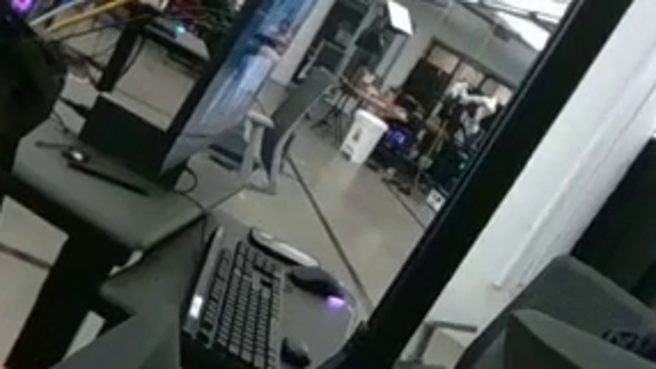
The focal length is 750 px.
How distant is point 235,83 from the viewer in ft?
3.910

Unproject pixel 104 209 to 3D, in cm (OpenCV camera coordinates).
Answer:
(-32.2, 3.7, 104.6)

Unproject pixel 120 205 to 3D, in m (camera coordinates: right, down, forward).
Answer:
(-0.312, 0.031, 1.096)

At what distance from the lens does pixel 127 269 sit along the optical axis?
1.111 metres

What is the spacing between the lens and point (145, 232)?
3.479 feet

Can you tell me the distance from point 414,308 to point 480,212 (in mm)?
115

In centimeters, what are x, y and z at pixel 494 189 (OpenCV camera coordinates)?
(14.9, 0.5, 68.5)

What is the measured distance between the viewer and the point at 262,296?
123.8 centimetres

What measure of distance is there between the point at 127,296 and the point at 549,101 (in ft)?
2.154

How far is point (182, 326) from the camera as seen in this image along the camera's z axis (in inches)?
39.97

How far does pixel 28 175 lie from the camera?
101.4 cm

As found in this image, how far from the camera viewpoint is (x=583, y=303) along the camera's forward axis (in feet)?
7.411

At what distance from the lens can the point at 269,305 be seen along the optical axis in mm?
1217

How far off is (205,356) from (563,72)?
60.4cm

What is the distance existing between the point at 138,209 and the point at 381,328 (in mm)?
525

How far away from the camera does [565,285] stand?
7.682ft
